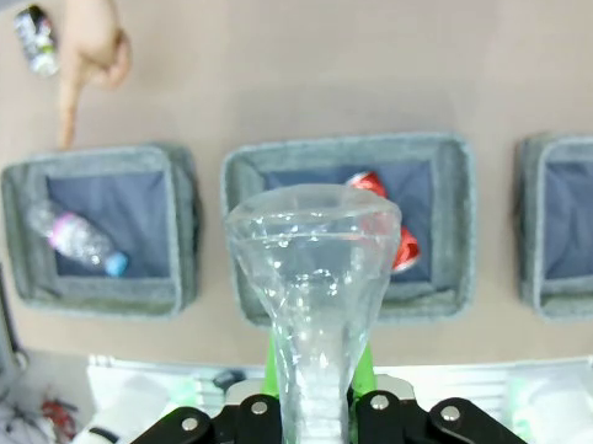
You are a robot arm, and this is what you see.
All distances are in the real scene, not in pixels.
Can you measure point (128, 255) to point (242, 363)? Use a full sentence.
The direct distance between point (128, 255) and point (242, 363) works out to 9.1 inches.

What depth would a depth sensor at the camera report for point (128, 255)? Use a full sentence.
The distance from the camera to point (128, 255) is 24.7 inches.

Tell me the distance between point (310, 226) and point (330, 176). Use a full sentence.
In the real scene, point (310, 226) and point (330, 176) are separated by 17.8 inches, point to point.

What's the camera depth reading for point (415, 112)? Use a full sentence.
Seen from the camera, point (415, 112) lies at a depth of 21.6 inches.

Give the depth of point (330, 176) relative to the camera. Use a full sentence.
Along the camera's viewing axis, point (330, 176) is 22.3 inches out.

Camera-to-point (310, 226) range? Use a full sentence.
Measured from the camera, point (310, 226) is 4.8 inches away.

distance from camera to point (242, 363)? Use a full sentence.
Point (242, 363) has a depth from the camera of 25.0 inches.

